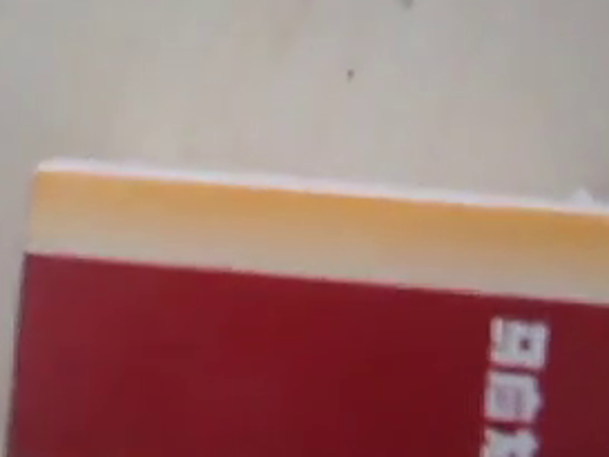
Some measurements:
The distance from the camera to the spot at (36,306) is 0.097 m.
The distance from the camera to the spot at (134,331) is 0.097 m.
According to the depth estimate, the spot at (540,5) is 0.128 m from the camera.
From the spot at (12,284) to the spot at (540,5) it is 0.071 m.
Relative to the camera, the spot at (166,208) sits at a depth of 0.097 m.
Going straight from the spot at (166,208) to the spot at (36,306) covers 0.015 m.
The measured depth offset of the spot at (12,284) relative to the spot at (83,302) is 0.037 m.
